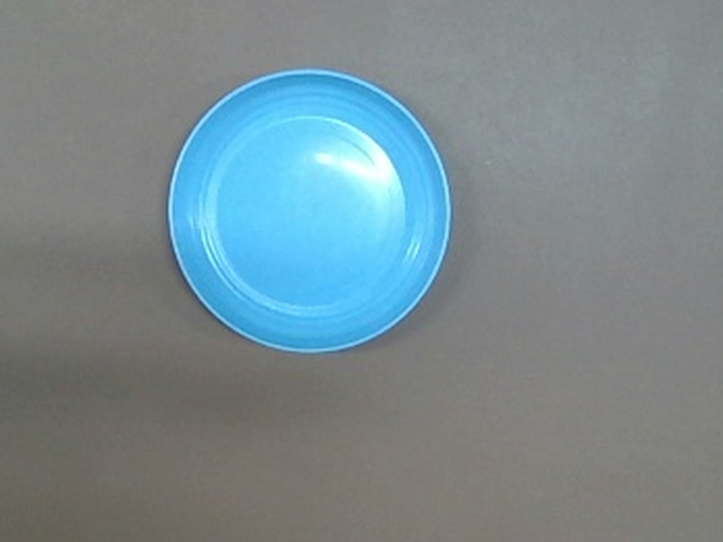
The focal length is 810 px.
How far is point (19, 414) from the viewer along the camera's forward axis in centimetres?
60.6

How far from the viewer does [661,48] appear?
57.8 centimetres

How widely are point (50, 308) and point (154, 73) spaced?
7.49 inches

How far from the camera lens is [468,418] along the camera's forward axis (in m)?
0.608

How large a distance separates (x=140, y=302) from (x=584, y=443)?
1.158ft

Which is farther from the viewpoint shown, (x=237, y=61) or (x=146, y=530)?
(x=146, y=530)

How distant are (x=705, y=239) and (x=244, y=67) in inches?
14.00

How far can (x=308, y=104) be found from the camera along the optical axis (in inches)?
22.57

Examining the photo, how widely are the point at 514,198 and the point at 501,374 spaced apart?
0.431ft

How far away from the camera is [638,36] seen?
0.577m

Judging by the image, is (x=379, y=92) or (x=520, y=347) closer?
(x=379, y=92)

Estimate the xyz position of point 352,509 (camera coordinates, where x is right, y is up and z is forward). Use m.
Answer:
(-0.007, -0.186, 0.616)

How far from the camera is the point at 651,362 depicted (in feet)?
1.982

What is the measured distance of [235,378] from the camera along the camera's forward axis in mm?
604

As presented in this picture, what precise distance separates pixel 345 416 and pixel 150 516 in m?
0.174

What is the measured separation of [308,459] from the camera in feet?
2.006

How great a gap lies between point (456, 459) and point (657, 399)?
0.158 metres

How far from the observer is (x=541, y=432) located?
0.610 m

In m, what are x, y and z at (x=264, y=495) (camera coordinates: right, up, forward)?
(-0.075, -0.175, 0.615)

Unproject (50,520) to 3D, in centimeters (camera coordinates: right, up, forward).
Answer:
(-24.6, -19.7, 61.6)

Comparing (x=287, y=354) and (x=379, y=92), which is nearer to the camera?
(x=379, y=92)
